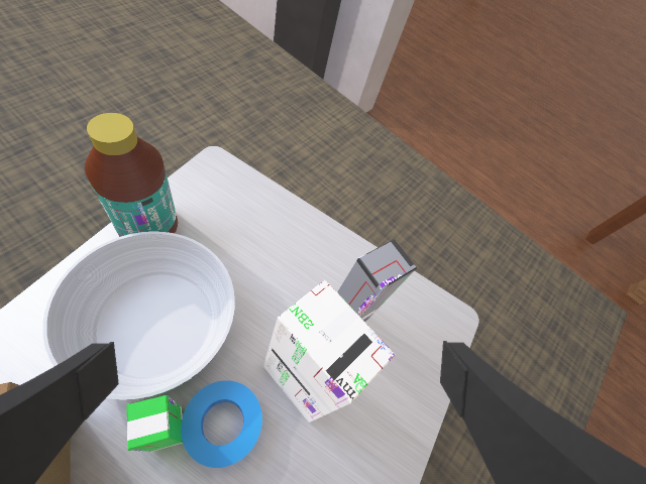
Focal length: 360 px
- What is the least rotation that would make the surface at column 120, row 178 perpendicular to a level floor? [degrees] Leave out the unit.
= 32
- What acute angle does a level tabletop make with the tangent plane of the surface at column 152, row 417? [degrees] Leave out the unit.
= 0
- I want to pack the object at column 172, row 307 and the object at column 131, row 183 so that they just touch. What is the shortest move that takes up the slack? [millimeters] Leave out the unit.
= 12
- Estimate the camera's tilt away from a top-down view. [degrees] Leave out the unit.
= 32
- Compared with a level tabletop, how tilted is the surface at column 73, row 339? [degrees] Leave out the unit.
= 62
